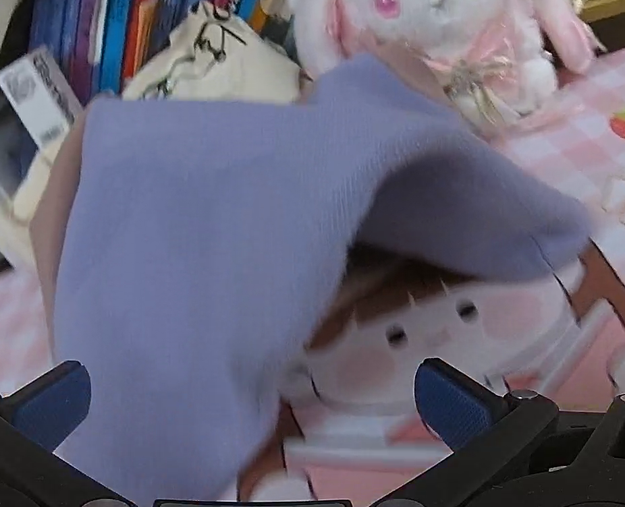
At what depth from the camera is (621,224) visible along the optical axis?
9.05 inches

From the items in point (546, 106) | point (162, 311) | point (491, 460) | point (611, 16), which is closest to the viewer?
point (491, 460)

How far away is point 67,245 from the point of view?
0.715ft

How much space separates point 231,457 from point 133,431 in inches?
1.73

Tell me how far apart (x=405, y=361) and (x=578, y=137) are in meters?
0.20

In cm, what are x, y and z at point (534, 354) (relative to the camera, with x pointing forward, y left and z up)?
(20.1, -9.7, -4.4)

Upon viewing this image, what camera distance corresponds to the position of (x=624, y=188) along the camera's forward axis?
0.810ft

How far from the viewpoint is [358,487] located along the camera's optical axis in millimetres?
186

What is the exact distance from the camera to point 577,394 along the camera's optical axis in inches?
7.02

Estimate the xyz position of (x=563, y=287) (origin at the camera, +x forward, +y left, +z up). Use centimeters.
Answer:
(22.0, -12.0, -1.6)

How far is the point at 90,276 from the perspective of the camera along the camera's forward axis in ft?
0.69

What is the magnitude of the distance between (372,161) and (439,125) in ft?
0.10

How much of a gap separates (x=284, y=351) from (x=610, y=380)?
13.5cm

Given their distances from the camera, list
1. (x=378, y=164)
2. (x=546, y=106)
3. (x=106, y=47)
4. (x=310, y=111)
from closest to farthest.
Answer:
(x=378, y=164) < (x=310, y=111) < (x=546, y=106) < (x=106, y=47)

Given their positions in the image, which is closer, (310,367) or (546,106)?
(310,367)

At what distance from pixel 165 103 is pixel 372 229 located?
107 mm

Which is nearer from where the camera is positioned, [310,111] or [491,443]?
[491,443]

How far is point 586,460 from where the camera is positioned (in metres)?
0.07

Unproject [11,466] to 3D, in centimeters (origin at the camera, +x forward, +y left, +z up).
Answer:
(6.3, 4.6, -3.4)

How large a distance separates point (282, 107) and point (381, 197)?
54mm

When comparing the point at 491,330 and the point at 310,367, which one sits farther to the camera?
the point at 310,367

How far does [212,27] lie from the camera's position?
15.50 inches

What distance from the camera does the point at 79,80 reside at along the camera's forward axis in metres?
0.44
